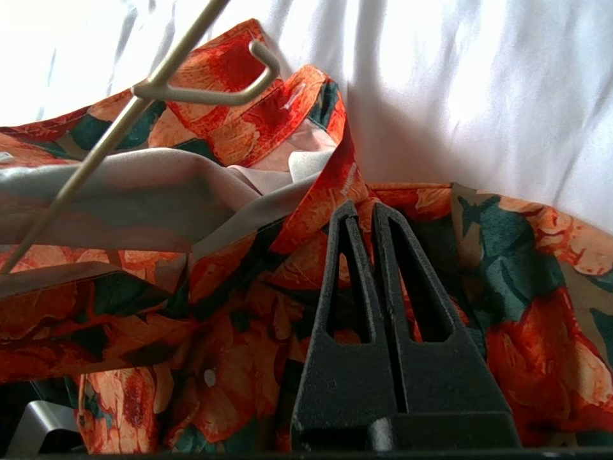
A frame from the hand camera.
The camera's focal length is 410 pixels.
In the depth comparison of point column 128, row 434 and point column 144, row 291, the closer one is point column 144, row 291.
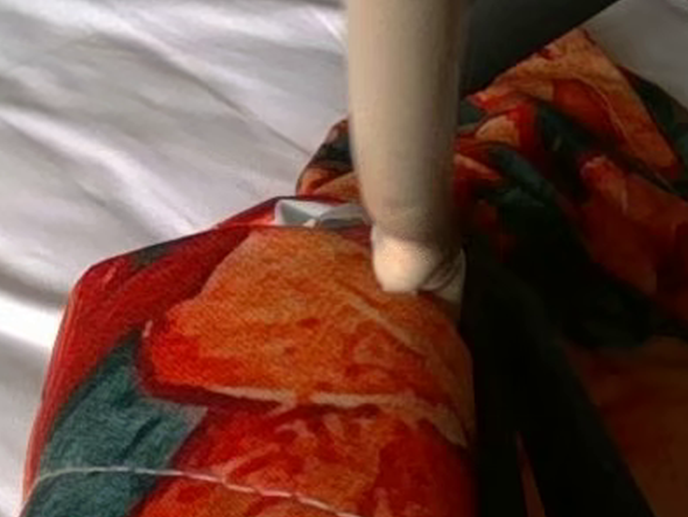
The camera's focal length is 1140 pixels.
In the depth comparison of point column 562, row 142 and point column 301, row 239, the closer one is point column 301, row 239.
